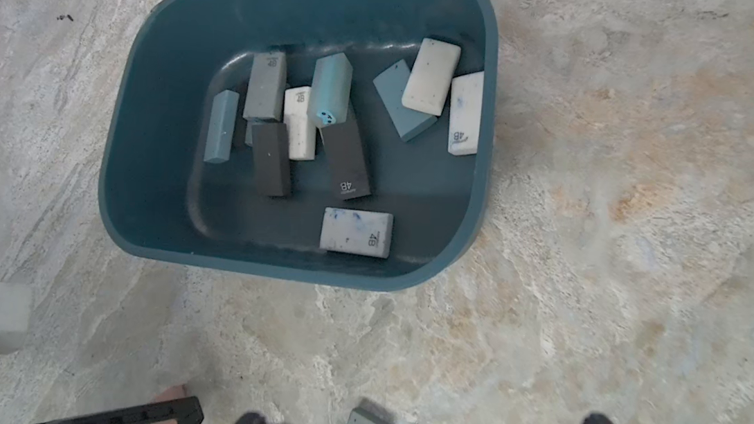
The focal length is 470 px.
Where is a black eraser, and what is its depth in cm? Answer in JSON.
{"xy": [269, 132], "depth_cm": 30.4}
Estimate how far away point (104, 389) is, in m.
0.335
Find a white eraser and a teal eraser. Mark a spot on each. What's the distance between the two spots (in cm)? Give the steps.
White eraser: pixel (435, 63), depth ~ 28.6 cm
Teal eraser: pixel (412, 120), depth ~ 28.7 cm
Offset across the image ~ 3.6 cm
Depth offset = 28.7 - 28.6 = 0.1 cm
Distance = sqrt(offset across the image**2 + depth offset**2) = sqrt(3.6**2 + 0.1**2) = 3.6 cm
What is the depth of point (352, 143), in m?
0.286
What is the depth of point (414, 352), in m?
0.271
